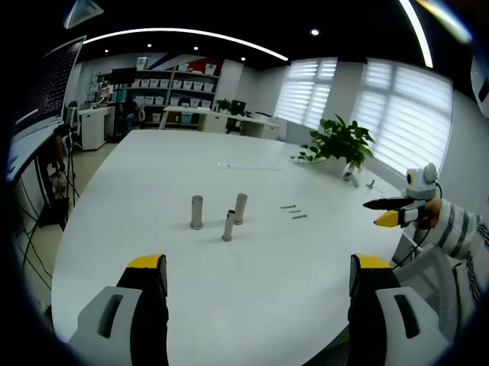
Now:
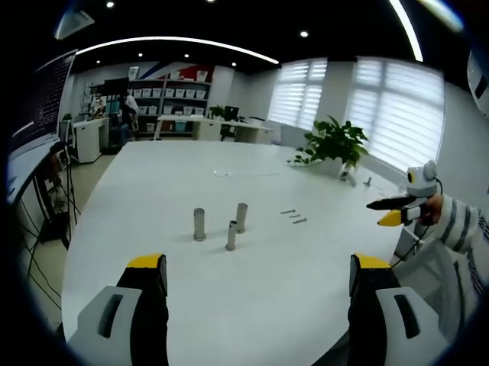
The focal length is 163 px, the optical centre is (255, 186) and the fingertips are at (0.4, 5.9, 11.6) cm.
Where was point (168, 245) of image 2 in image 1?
[165, 233]
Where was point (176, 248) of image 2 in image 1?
[172, 236]
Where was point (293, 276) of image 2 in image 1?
[290, 270]
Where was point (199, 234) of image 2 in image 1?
[196, 223]
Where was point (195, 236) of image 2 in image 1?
[192, 225]
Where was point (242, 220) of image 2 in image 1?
[241, 211]
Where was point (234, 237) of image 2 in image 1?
[231, 228]
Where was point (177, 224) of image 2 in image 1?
[175, 213]
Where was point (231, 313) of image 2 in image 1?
[227, 303]
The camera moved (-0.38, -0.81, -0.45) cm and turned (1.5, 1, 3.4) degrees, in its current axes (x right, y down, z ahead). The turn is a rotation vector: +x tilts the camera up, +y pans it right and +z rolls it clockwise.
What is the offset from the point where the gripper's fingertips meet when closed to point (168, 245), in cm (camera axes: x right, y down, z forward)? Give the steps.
Same point in image 1: (165, 233)
Lens distortion: too large to triangulate
Depth by eye ≈ 25.5 cm
Right of the camera ≈ -16.2 cm
Down from the camera ≈ 10.8 cm
Offset = (right, down, depth) − fingertips = (-16.2, 10.8, 25.5) − (0.4, 5.9, 11.6) = (-16.6, 4.9, 13.9) cm
Between the fingers? no
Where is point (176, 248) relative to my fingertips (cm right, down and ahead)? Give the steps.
Same point in image 1: (172, 236)
Lens distortion: too large to triangulate
Depth by eye ≈ 25.4 cm
Right of the camera ≈ -14.5 cm
Down from the camera ≈ 11.2 cm
Offset = (right, down, depth) − fingertips = (-14.5, 11.2, 25.4) − (0.4, 5.9, 11.6) = (-14.9, 5.3, 13.8) cm
Between the fingers? no
